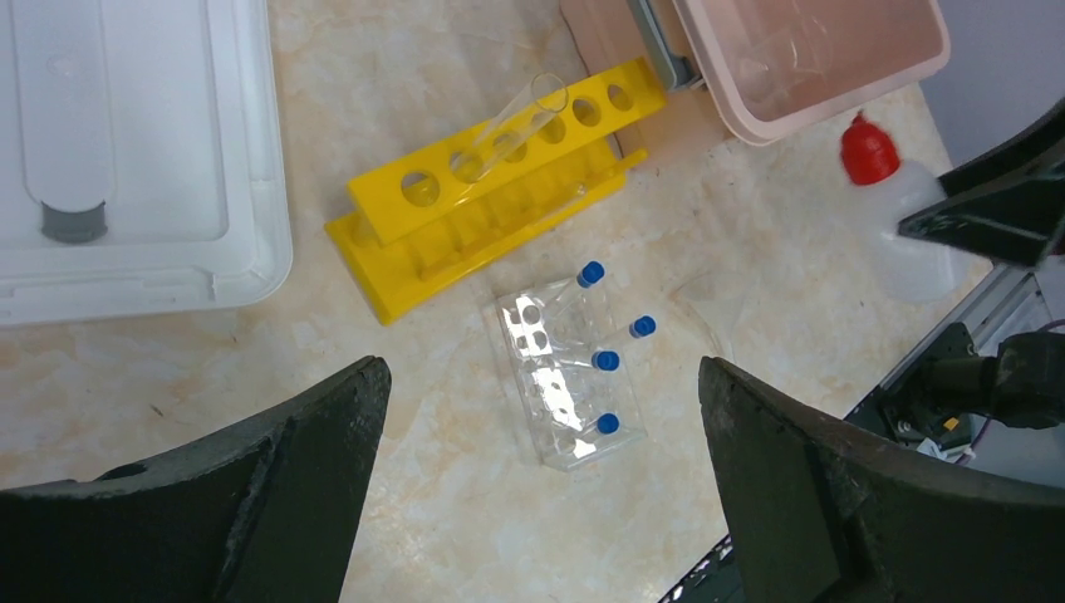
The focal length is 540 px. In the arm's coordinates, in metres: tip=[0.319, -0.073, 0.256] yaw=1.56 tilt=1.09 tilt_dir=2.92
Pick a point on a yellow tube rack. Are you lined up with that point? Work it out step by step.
Yellow tube rack: at (408, 222)
Spot straight below the gripper: (406, 389)
Offset right in the picture: about -0.017 m
Offset up in the picture: about 0.087 m
Picture right, in the arm's axes = (cos(yaw), sin(yaw)) = (cos(1.56), sin(1.56)) = (0.011, 1.000)
Picture up, in the arm's axes = (-sin(yaw), cos(yaw)) = (-1.000, 0.011)
Move = offset right * picture right + offset up * picture up = -0.017 * (0.011, 1.000) + 0.087 * (-1.000, 0.011) = (-0.087, -0.016) m
Target = tip + move = (0.319, -0.073) + (-0.087, -0.016) = (0.232, -0.089) m
Distance to move = sqrt((-0.087)^2 + (-0.016)^2) = 0.088 m
Lined up (within 0.02 m)? 0.088 >= 0.02, so no
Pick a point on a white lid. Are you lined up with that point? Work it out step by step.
White lid: at (138, 101)
Spot straight below the gripper: (406, 389)
Offset right in the picture: about -0.170 m
Offset up in the picture: about 0.168 m
Picture right, in the arm's axes = (cos(yaw), sin(yaw)) = (cos(1.56), sin(1.56)) = (0.011, 1.000)
Picture up, in the arm's axes = (-sin(yaw), cos(yaw)) = (-1.000, 0.011)
Move = offset right * picture right + offset up * picture up = -0.170 * (0.011, 1.000) + 0.168 * (-1.000, 0.011) = (-0.170, -0.168) m
Target = tip + move = (0.319, -0.073) + (-0.170, -0.168) = (0.149, -0.241) m
Distance to move = sqrt((-0.170)^2 + (-0.168)^2) = 0.239 m
Lined up (within 0.02 m)? 0.239 >= 0.02, so no
